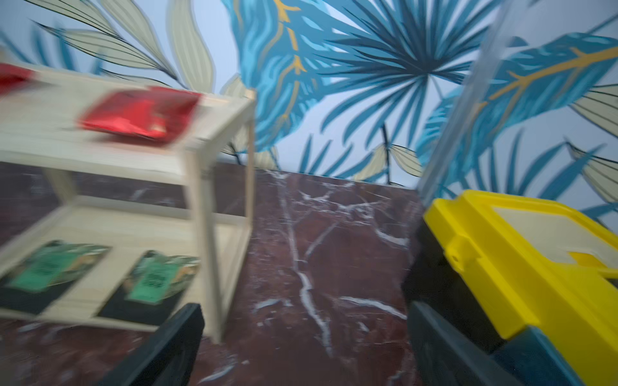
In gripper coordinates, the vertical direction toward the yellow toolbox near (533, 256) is down.
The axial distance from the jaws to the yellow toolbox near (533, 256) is 0.075m.
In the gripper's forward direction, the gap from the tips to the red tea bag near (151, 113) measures 0.107m.
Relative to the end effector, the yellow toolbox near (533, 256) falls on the right.
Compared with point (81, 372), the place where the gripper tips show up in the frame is higher.
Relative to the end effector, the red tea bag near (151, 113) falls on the left.
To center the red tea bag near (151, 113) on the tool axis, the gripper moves 0.116m to the left and 0.063m up.
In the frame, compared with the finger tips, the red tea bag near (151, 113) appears higher.
